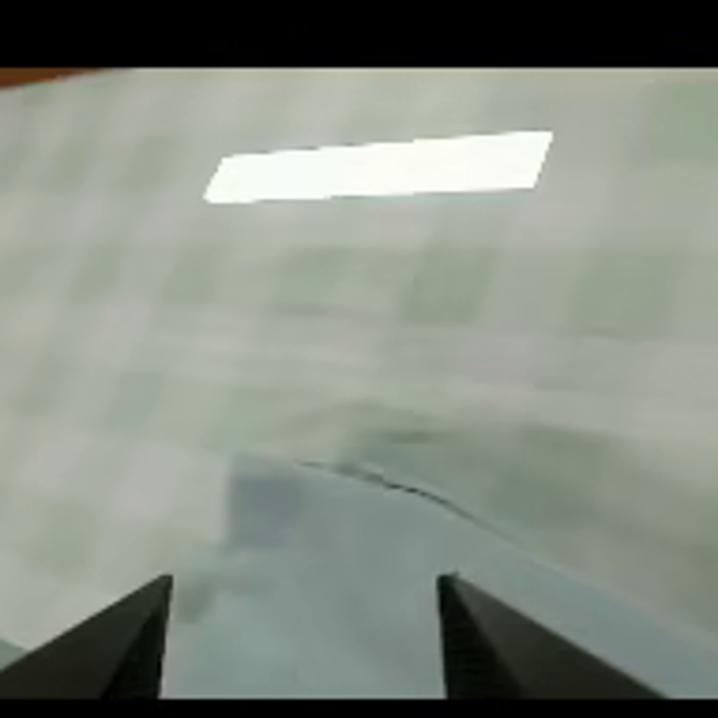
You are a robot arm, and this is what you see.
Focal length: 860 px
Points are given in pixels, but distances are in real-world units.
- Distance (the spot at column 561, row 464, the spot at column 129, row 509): 200 mm.
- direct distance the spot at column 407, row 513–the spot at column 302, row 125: 218 mm.
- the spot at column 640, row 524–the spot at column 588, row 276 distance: 97 mm.
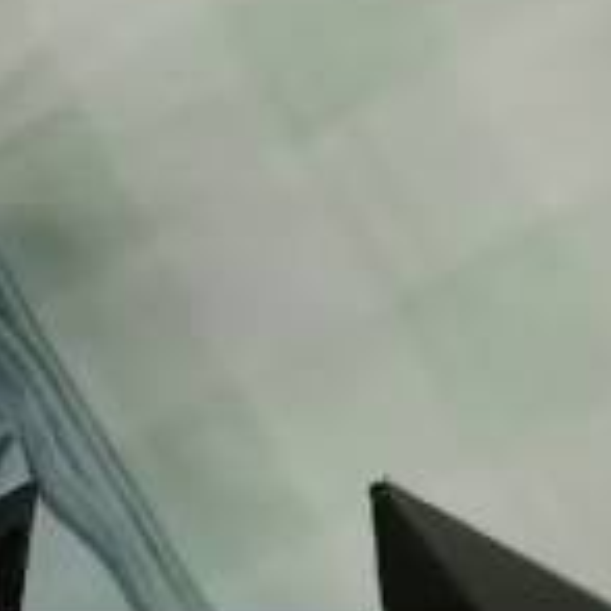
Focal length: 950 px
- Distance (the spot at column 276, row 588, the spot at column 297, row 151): 100 mm.
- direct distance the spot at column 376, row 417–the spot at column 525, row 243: 49 mm.
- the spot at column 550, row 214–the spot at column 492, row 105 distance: 26 mm.
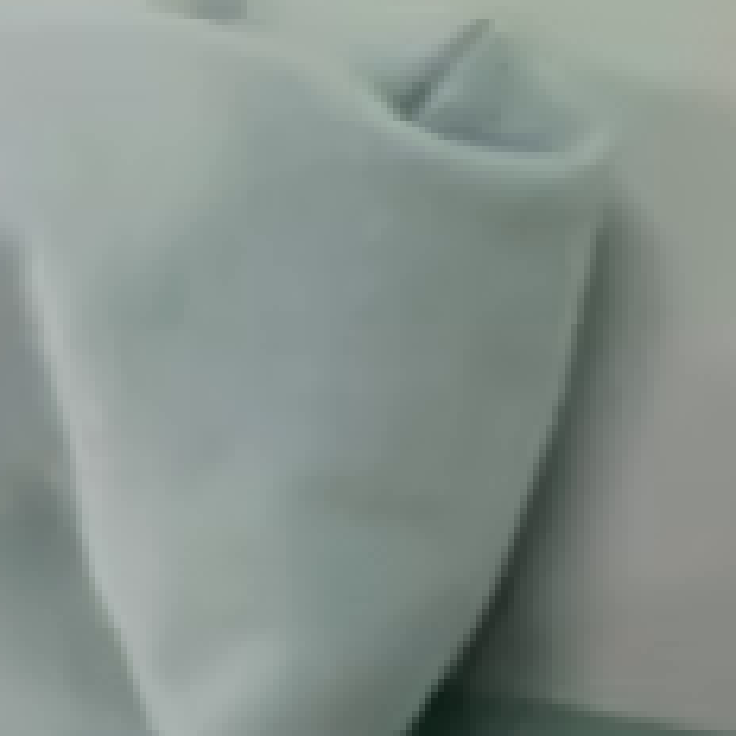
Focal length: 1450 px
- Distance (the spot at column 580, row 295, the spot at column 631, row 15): 24 mm.
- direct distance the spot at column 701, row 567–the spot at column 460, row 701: 33 mm.
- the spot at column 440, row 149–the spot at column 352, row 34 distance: 15 mm.
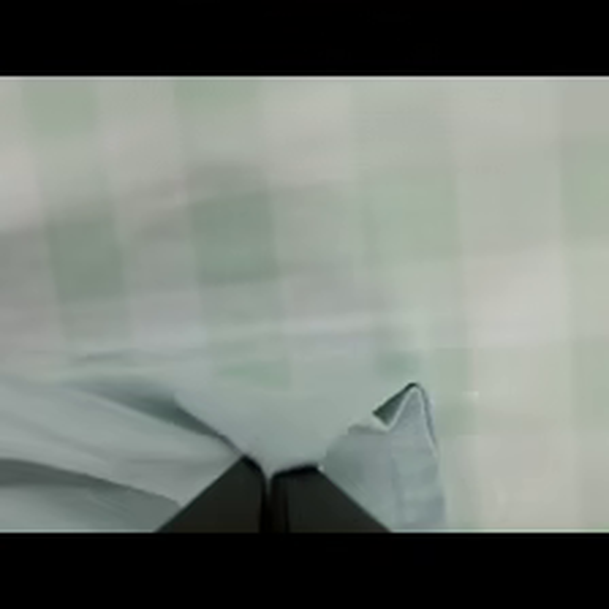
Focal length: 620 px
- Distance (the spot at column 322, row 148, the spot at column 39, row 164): 141 mm.
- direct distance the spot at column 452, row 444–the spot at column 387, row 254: 88 mm.
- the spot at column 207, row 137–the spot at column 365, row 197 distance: 77 mm.
